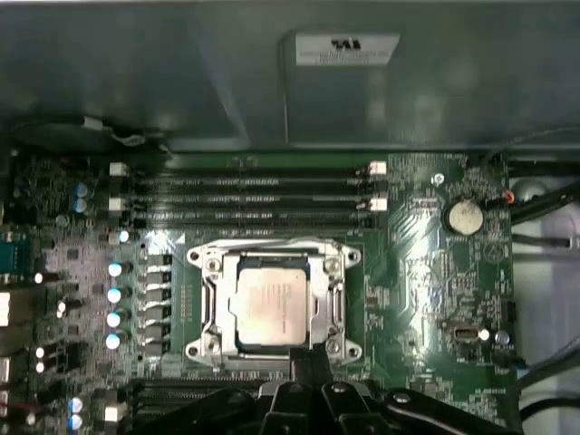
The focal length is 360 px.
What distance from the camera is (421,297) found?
8.34 inches

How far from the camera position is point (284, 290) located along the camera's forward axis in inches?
8.06

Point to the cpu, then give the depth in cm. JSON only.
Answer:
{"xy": [269, 305], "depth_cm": 20.4}

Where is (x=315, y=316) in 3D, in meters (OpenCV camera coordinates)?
(0.016, 0.054, 0.204)

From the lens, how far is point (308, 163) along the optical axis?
216 mm

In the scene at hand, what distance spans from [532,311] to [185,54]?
243 millimetres

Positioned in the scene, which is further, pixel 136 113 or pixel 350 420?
pixel 136 113

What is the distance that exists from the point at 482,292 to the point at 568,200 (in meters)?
0.081

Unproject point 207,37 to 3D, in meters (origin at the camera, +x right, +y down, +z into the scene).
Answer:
(-0.024, -0.054, 0.106)

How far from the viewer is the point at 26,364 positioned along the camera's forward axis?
209 millimetres

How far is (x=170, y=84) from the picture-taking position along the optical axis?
138 millimetres

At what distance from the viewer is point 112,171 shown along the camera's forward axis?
201 mm

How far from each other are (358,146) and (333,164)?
0.059 ft

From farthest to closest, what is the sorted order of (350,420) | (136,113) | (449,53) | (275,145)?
(275,145) → (136,113) → (449,53) → (350,420)

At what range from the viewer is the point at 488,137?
19.5cm

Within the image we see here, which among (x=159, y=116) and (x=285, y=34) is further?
(x=159, y=116)

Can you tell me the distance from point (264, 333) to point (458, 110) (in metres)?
0.150

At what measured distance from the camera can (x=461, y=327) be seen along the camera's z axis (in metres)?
0.199
